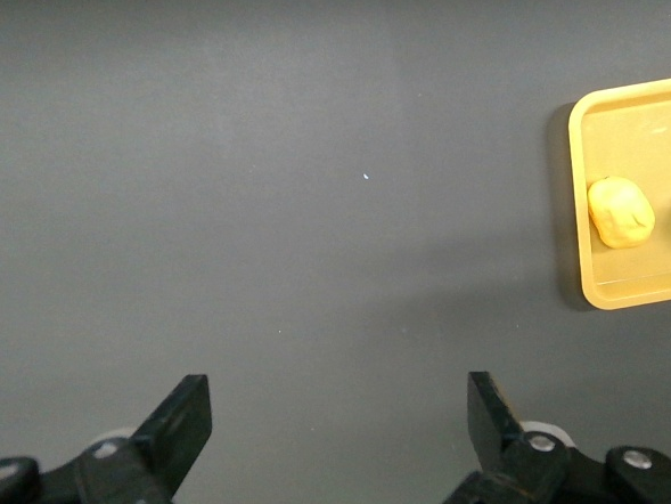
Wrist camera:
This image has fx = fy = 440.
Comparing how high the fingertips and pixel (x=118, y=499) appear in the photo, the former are higher.
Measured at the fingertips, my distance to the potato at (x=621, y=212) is 44.9 cm.
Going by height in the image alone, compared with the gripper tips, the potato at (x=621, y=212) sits higher.
